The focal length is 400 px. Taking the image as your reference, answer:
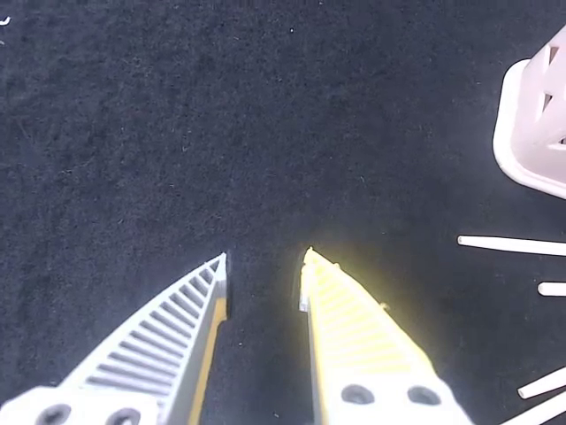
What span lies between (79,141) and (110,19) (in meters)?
0.065

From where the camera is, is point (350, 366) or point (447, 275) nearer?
point (350, 366)

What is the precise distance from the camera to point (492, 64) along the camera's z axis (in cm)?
20.6

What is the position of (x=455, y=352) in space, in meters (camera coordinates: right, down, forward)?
(0.074, 0.059, 0.164)

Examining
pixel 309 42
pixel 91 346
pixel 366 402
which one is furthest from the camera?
pixel 309 42

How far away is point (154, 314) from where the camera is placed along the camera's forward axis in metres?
0.095

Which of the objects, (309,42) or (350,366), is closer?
(350,366)

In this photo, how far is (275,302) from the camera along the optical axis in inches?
6.47

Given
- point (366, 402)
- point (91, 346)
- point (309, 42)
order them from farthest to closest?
point (309, 42), point (91, 346), point (366, 402)

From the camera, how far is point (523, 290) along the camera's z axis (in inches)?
6.83

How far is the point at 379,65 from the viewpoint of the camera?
0.661 feet

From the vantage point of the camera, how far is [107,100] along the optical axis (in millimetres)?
183

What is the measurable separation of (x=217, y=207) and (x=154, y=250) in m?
0.031

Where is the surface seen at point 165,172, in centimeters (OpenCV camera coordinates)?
(-4.7, -1.5, 17.6)

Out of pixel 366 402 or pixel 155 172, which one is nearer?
pixel 366 402

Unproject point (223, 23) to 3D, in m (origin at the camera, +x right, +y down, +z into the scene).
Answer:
(-0.025, -0.091, 0.201)

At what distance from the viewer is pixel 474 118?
19.6 cm

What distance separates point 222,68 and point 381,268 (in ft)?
0.389

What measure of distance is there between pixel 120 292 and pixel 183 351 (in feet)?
0.285

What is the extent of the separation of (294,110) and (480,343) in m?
0.129

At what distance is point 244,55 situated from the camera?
19.7 centimetres

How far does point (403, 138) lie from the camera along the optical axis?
0.626 ft

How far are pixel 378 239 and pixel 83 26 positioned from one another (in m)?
0.170
